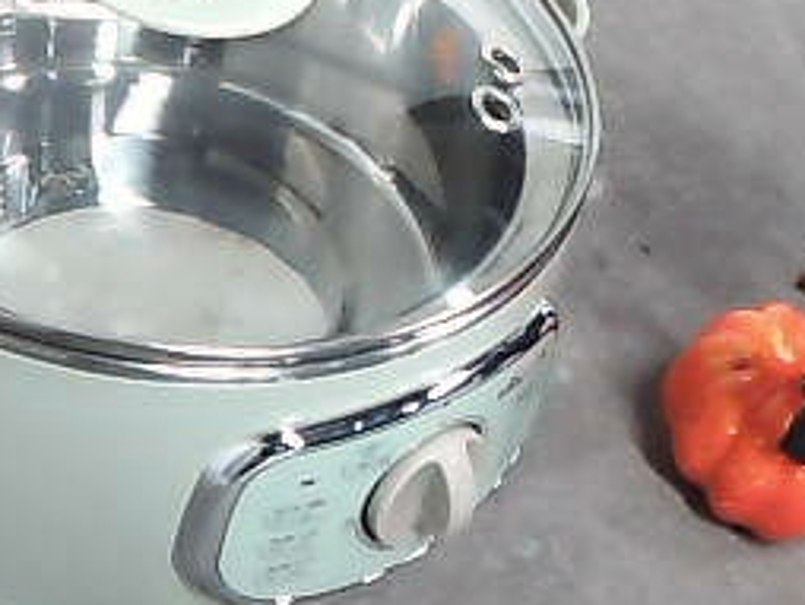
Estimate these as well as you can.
1. If you average the pixel positions of the orange pumpkin and the knob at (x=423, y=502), is the result to the right or left of the knob?
right
2. In image terms, which way, left or right, should the gripper shift to go from the knob over to the orange pumpkin?
right
3. Is the arm less likely to bump nearby things while moving the lid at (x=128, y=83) than while moving the knob?
no
4. If this image loads line by line from the top down, which of the knob or the orange pumpkin appears on screen first?
the orange pumpkin
5. If the knob were set centered on the lid, would some of the lid still show around it when seen from above?
yes
